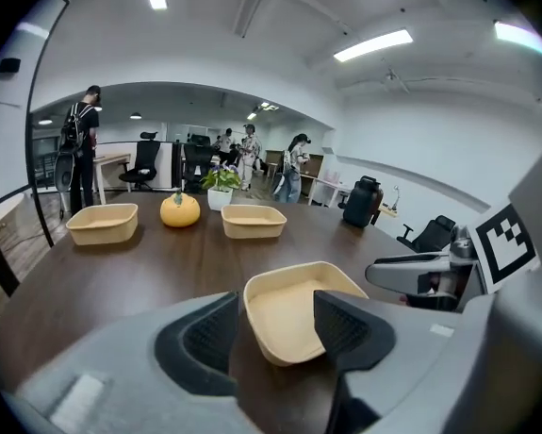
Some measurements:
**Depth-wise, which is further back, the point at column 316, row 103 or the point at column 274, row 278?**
point at column 316, row 103

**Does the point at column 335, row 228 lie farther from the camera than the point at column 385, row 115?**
No.

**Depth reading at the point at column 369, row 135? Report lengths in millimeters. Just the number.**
2438

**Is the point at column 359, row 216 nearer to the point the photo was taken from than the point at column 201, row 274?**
No.

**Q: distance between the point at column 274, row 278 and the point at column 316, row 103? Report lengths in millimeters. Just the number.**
3820

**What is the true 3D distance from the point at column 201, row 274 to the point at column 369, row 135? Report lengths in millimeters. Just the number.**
3644

